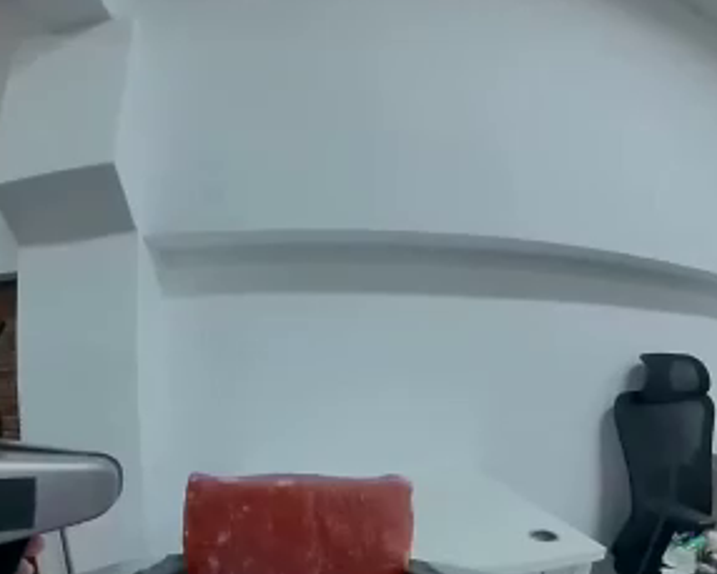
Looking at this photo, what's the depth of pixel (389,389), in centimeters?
114.0 cm.
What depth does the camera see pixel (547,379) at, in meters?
1.223 m.
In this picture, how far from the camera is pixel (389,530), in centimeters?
7.7 cm.
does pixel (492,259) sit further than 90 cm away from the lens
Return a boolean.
True
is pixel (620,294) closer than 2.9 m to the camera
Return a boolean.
True
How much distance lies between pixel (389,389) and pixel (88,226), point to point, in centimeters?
100.0 cm.
